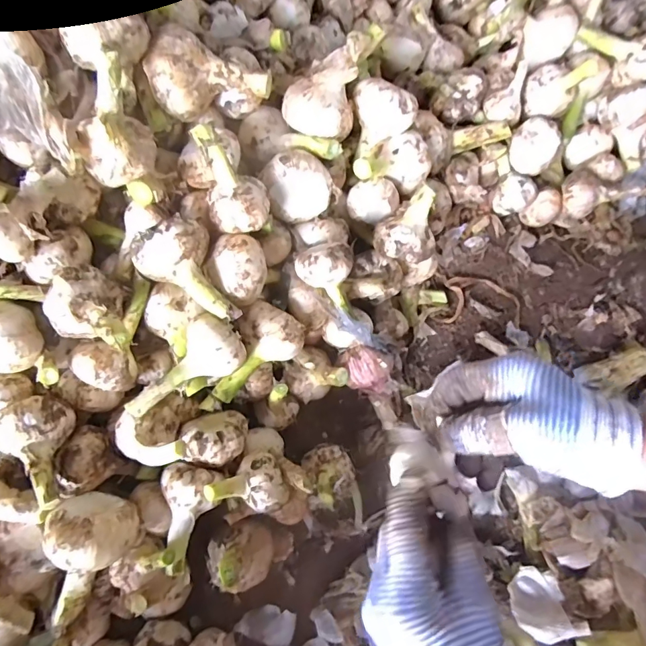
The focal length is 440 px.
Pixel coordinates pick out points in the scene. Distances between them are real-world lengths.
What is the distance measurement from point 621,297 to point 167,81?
0.506 meters

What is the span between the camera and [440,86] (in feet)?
1.517

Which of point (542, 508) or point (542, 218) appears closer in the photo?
point (542, 508)

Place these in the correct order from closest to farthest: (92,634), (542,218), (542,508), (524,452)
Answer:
(524,452)
(92,634)
(542,508)
(542,218)

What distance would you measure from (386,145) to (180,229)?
225 mm

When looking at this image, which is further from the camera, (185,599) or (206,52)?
(185,599)

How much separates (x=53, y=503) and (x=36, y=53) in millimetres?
334

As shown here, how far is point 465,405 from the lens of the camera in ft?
0.955

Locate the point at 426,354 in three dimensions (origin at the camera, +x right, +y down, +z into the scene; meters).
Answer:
(0.115, 0.035, 0.483)

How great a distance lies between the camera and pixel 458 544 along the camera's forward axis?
0.262 metres

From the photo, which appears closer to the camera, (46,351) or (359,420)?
(46,351)

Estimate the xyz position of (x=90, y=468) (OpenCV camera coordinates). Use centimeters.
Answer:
(-19.1, 11.9, 35.8)

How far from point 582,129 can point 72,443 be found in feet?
2.031

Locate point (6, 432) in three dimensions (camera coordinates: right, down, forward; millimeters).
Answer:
(-240, 83, 332)

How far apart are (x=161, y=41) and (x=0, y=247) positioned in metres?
0.191

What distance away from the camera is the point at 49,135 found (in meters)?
0.322

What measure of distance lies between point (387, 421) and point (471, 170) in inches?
11.16

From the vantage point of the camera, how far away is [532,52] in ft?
1.629

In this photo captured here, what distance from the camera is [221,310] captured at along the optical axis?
0.353m

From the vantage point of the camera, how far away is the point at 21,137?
1.062ft

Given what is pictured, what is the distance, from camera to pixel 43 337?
1.182ft

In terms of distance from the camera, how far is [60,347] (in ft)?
1.230

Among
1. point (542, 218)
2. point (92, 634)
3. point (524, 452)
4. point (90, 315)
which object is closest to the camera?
point (524, 452)
